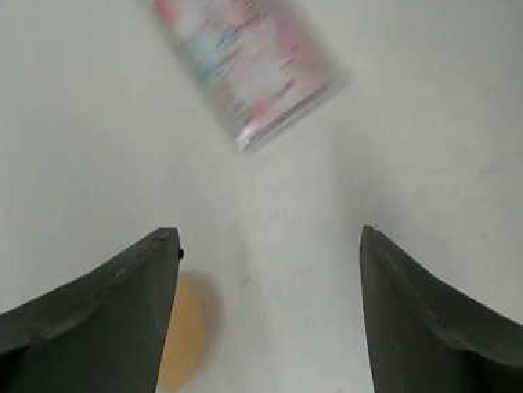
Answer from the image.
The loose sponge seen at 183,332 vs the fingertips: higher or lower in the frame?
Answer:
lower
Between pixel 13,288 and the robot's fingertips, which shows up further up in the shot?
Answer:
the robot's fingertips
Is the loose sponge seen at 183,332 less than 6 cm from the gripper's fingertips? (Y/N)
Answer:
N
